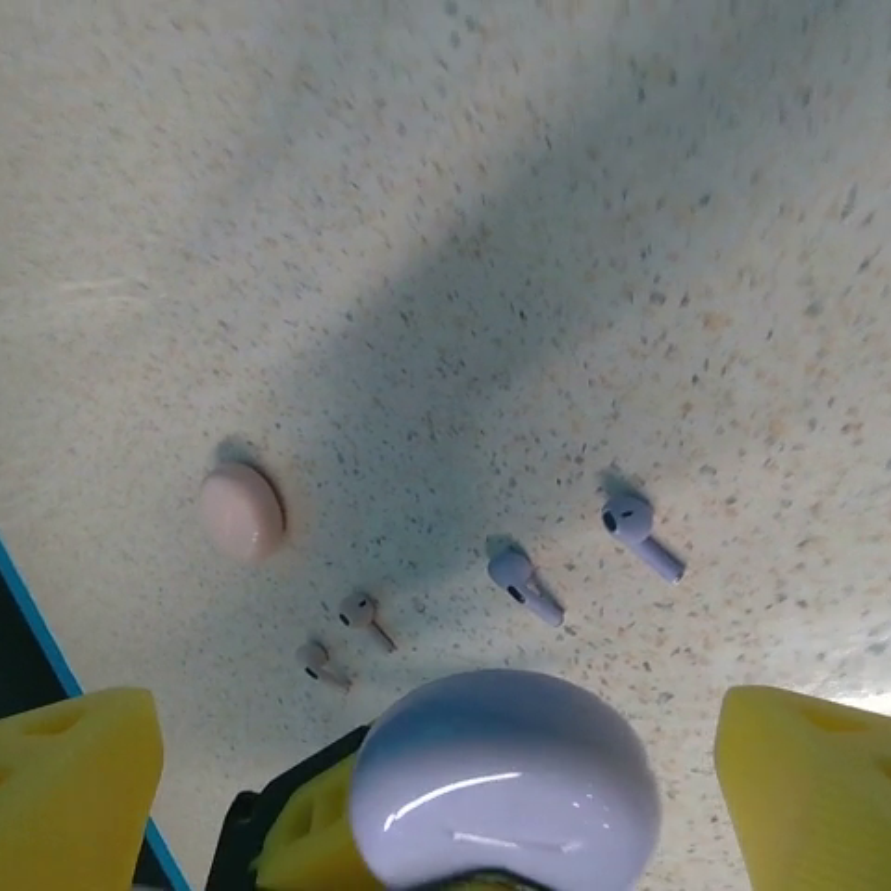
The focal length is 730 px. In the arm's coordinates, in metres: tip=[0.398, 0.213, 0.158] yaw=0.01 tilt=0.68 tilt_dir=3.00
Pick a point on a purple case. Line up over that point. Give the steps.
Purple case: pixel (502, 782)
Where the gripper would land: (765, 430)
Offset right in the image ≈ 0.005 m, after correcting for the viewing angle (in raw pixels, the point is left of the landing spot)
Offset up in the image ≈ -0.015 m
Image right, in the arm's axes = (cos(yaw), sin(yaw)) = (cos(0.01), sin(0.01)) = (1.000, 0.010)
Image up, in the arm's axes = (-sin(yaw), cos(yaw)) = (-0.010, 1.000)
Move = offset right × image right + offset up × image up = 0.005 × (1.000, 0.010) + (-0.015) × (-0.010, 1.000) = (0.005, -0.015) m
Target = tip + move = (0.398, 0.213) + (0.005, -0.015) = (0.403, 0.198) m
Distance to move = √(0.005² + (-0.015)²) = 0.016 m
Already lined up (within 0.02 m)? 0.016 < 0.02, so yes
